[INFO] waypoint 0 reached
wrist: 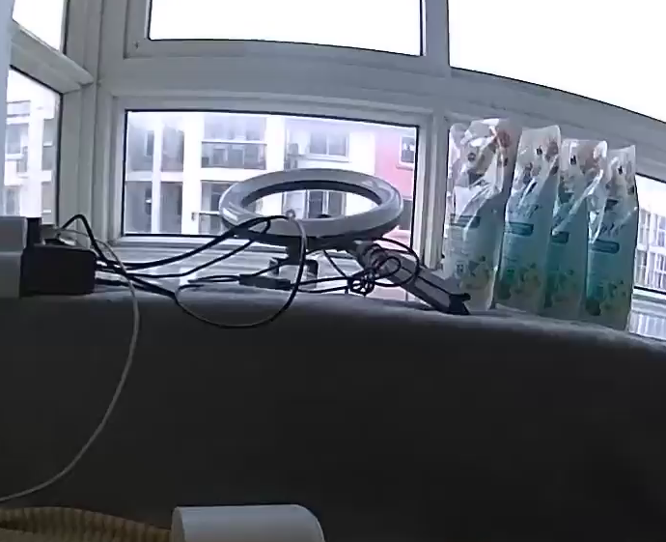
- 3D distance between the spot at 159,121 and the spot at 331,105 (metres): 0.4
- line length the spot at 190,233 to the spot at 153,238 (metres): 0.1
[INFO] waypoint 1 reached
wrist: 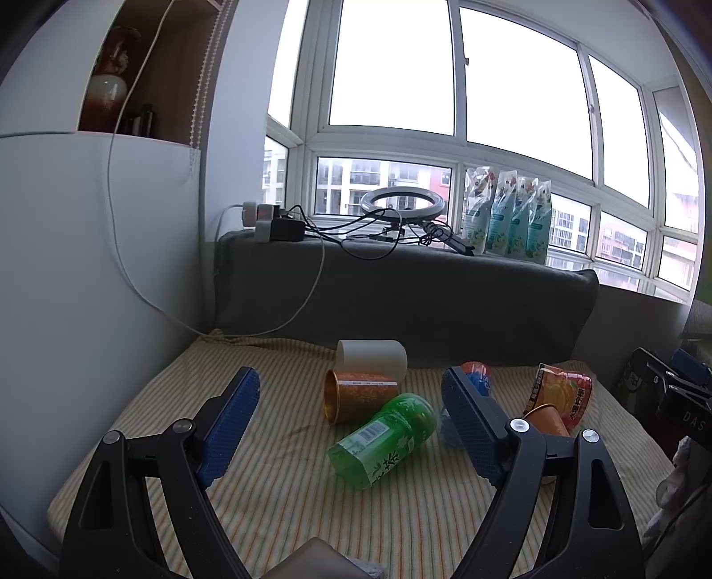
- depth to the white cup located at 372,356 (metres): 0.4
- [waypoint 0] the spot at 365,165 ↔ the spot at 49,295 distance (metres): 0.9
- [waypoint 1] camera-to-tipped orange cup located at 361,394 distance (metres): 0.3
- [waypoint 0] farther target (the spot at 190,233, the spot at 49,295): spot at 190,233
